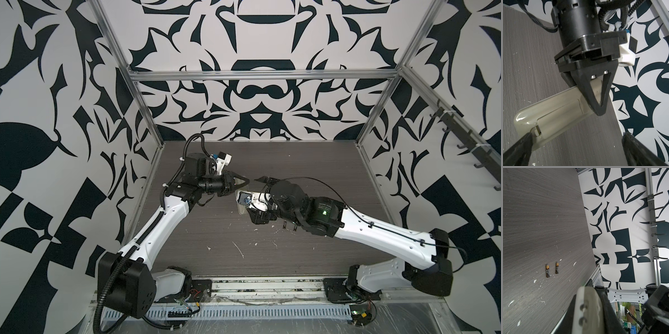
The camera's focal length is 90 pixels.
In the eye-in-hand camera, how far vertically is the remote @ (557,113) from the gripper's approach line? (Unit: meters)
0.005 up

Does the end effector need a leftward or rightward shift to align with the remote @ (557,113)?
left

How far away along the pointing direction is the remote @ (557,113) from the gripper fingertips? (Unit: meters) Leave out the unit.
0.026

